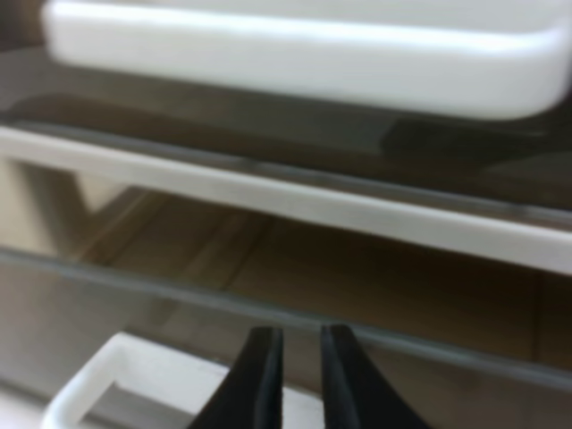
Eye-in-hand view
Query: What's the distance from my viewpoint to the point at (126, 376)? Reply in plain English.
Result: In this image, the depth of the point at (126, 376) is roughly 247 millimetres.
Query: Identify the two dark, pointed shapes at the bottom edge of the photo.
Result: They are most likely the fingers of the gripper that carries the camera.
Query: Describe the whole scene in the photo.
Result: The blurry close-up shows a dark, glossy surface with a thick white bar-like object with rounded corners across the top. Below it, pale horizontal edges frame a brownish recessed area, and part of another white rounded shape is at the lower left. Two dark gripper fingers reach in from the bottom edge.
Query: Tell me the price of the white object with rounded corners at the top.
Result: Can't tell from the photo.
